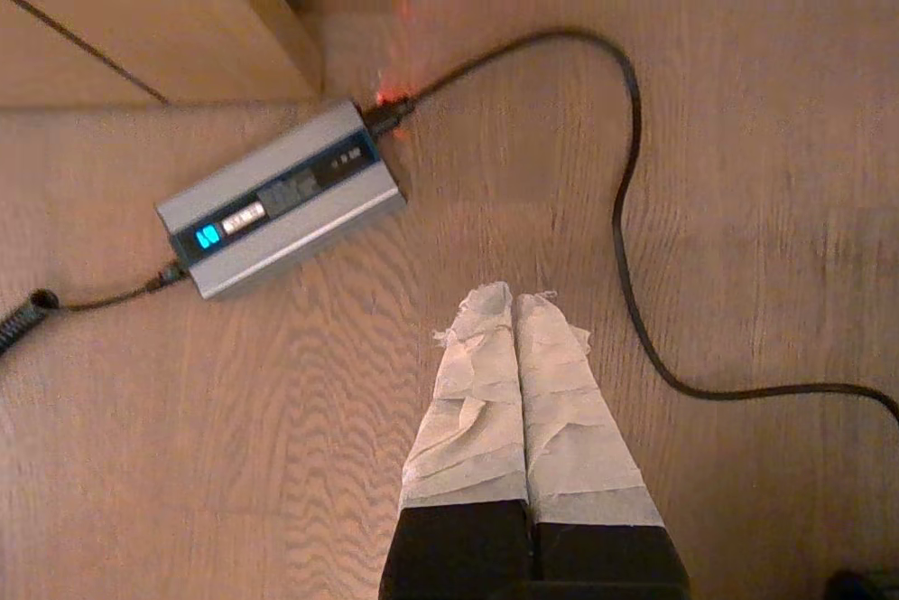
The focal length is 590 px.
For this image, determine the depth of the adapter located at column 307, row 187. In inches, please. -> 22.9
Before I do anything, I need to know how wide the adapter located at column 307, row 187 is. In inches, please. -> 4.5
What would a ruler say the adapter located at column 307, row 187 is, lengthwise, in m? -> 0.224
